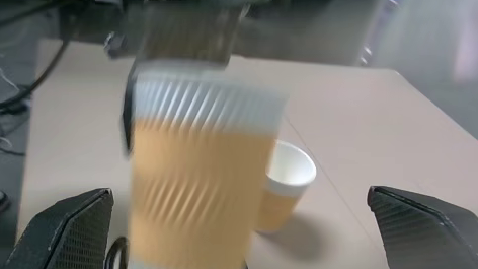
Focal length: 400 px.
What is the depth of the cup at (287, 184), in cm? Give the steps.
Actual size ≈ 9.8 cm
Edges: (273, 231), (299, 148)
Size in pixels = √((299 − 273)² + (231 − 148)²) = 87 px
Distance from the camera = focal length × actual size ÷ size in pixels = 400 × 9.8 ÷ 87 = 45.1 cm
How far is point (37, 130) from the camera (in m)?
0.508
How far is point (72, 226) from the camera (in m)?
0.076
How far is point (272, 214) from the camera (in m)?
0.437
